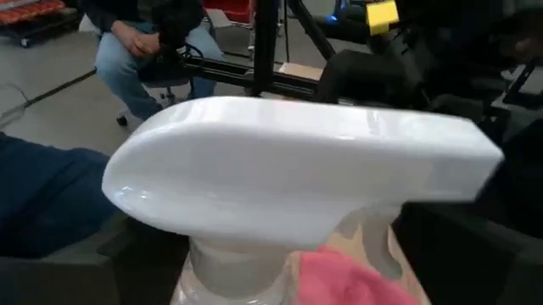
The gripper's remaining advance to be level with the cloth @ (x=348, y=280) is 13.2 centimetres.
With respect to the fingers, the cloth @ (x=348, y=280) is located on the right.
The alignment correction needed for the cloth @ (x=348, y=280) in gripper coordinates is 7.3 centimetres right and 17.5 centimetres down.
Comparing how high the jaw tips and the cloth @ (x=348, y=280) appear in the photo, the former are higher.
